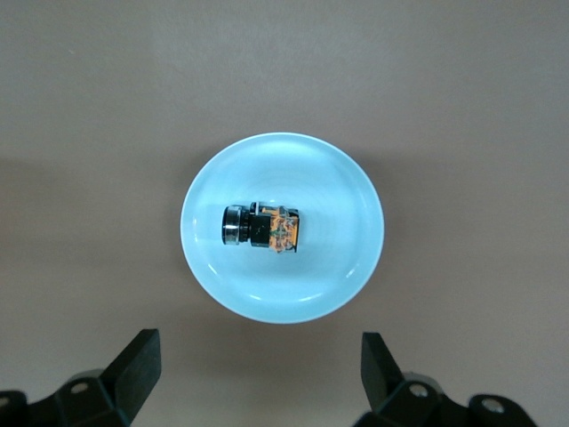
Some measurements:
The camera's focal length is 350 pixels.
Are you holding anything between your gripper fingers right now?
No, nothing.
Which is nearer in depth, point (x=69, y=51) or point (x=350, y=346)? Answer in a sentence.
In this photo, of point (x=69, y=51) and point (x=350, y=346), the one closer to the camera is point (x=69, y=51).
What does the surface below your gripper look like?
It is a plain, smooth surface in a greyish-brown colour.
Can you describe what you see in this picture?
A small black and orange component that looks like a switch lies on a round light blue plate, with two black gripper fingers at the bottom of the view.
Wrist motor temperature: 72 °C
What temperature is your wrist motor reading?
72 °C
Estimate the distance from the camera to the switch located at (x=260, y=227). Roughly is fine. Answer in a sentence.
Relative to the camera, the switch located at (x=260, y=227) sits at a depth of 12in.
